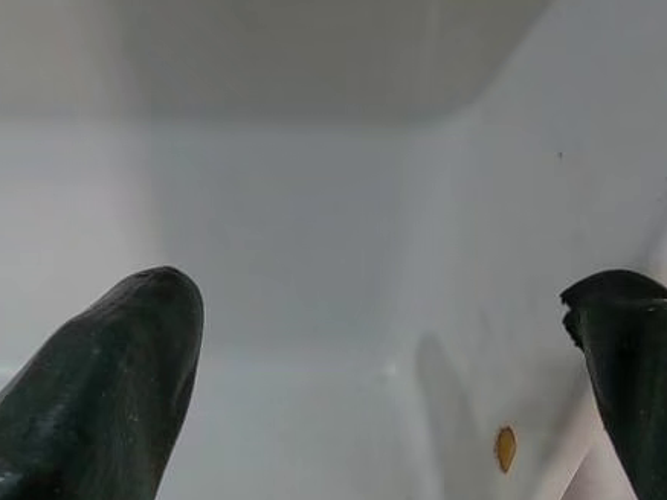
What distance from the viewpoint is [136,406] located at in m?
0.07

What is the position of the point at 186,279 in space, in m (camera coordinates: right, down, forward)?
(-0.023, 0.005, 0.098)

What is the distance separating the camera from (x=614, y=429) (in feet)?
0.29

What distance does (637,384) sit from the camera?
8.3cm

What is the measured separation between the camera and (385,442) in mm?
219

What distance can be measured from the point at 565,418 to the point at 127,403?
83 mm

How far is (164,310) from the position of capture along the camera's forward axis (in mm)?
85

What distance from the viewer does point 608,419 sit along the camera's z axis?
0.09m

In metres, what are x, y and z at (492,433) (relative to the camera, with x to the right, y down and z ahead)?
(0.044, 0.051, 0.169)

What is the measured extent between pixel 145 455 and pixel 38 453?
0.065 feet

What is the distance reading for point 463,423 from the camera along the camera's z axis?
187 mm

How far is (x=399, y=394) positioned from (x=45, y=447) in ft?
0.60

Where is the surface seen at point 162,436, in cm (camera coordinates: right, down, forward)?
(-2.3, 2.5, 8.1)

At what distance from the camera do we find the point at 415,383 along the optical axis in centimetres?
22.5

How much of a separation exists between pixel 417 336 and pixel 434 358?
0.01 meters

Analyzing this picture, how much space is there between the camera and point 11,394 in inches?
2.50
